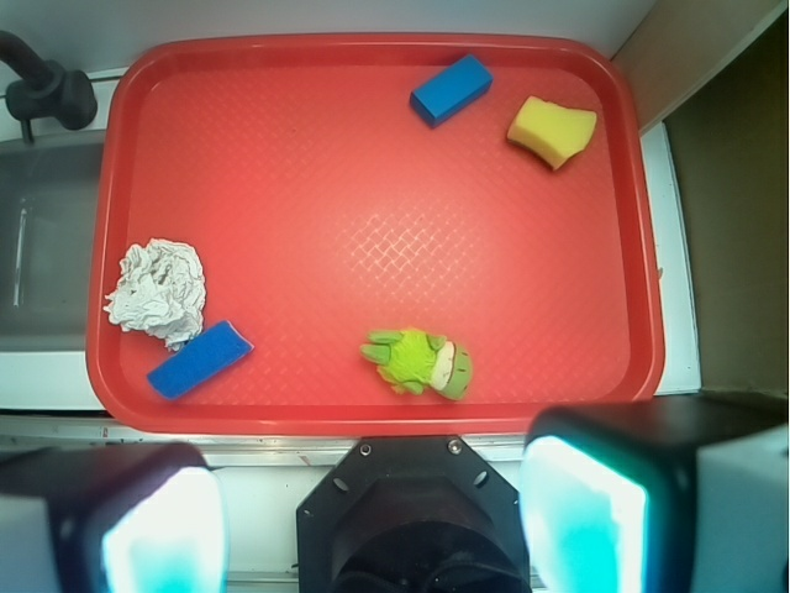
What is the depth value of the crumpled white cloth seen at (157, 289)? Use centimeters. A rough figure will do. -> approx. 28 cm
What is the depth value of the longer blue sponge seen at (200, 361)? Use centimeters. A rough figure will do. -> approx. 29 cm
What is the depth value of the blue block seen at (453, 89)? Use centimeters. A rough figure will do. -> approx. 31 cm
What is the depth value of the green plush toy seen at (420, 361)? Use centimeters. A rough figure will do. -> approx. 28 cm
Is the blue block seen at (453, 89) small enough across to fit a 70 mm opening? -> yes
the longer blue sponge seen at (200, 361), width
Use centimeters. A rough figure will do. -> approx. 3 cm
